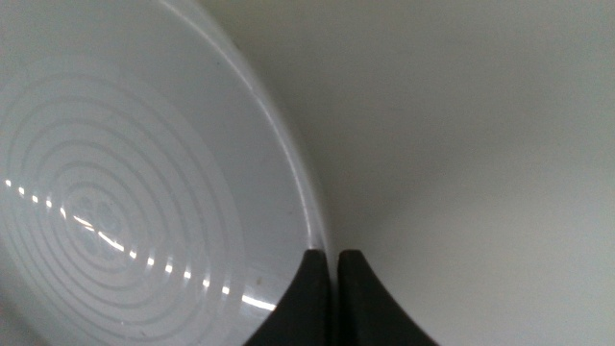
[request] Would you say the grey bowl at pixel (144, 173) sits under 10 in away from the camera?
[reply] yes
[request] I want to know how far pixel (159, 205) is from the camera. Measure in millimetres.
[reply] It's 152 mm away.
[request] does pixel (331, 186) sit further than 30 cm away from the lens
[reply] no
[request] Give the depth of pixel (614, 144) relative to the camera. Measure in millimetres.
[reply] The depth is 110 mm.
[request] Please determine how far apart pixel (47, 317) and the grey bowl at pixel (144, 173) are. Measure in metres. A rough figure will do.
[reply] 0.09 m
